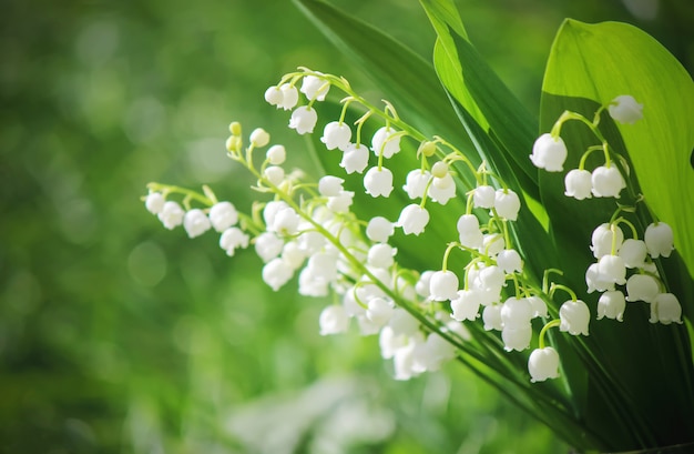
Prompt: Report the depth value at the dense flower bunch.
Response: Looks like 0.252 metres.

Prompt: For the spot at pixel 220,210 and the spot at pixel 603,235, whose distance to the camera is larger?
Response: The spot at pixel 220,210 is further away.

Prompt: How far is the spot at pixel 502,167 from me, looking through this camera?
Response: Roughly 0.237 metres.

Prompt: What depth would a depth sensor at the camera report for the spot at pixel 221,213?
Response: Roughly 0.268 metres from the viewpoint.

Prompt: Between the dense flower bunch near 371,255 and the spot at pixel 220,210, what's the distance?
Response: Roughly 0.043 metres in a straight line.

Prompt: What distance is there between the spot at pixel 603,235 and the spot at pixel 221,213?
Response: Estimated: 0.098 metres.

